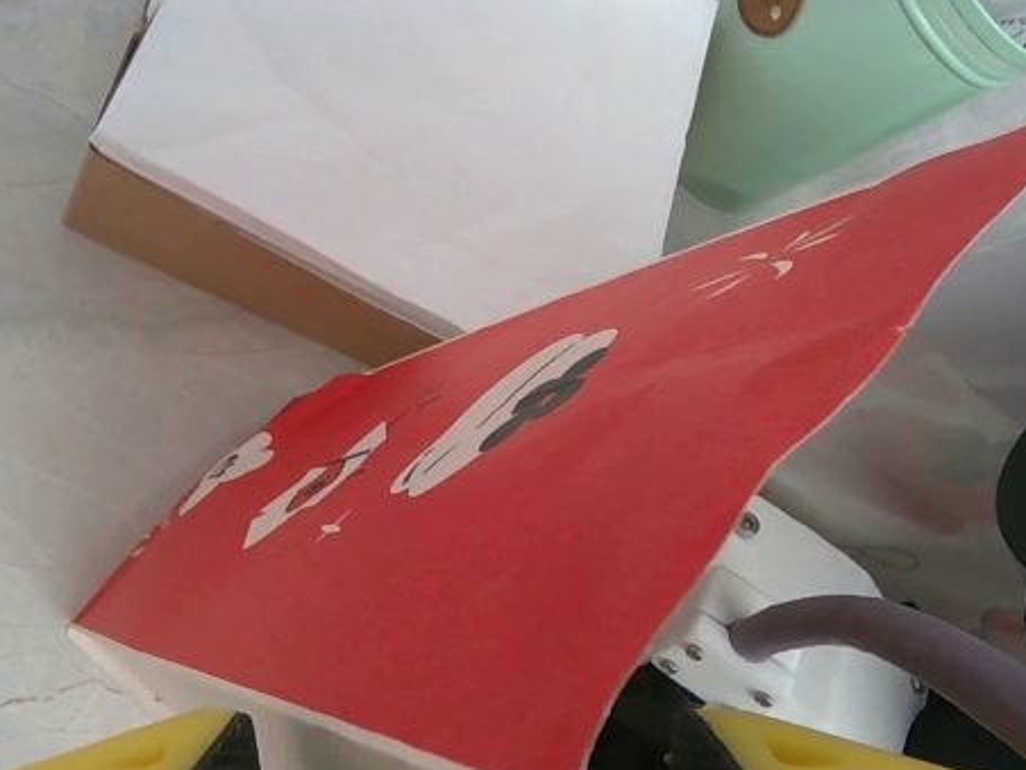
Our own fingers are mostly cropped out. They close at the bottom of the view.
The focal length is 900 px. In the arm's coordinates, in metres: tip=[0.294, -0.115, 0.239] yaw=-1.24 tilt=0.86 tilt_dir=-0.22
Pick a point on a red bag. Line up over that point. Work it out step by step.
Red bag: pixel (516, 530)
Going straight down, the gripper lands at: (95, 682)
Error right in the image ≈ 0.006 m
Error up in the image ≈ 0.023 m
Image right, in the arm's axes = (cos(yaw), sin(yaw)) = (cos(-1.24), sin(-1.24)) = (0.325, -0.946)
Image up, in the arm's axes = (-sin(yaw), cos(yaw)) = (0.946, 0.325)
Move = error right × image right + error up × image up = 0.006 × (0.325, -0.946) + 0.023 × (0.946, 0.325) = (0.024, 0.002) m
Target = tip + move = (0.294, -0.115) + (0.024, 0.002) = (0.318, -0.113) m
Distance to move = √(0.024² + 0.002²) = 0.024 m
Lined up before the move (within 0.02 m)? 0.024 ≥ 0.02, so no
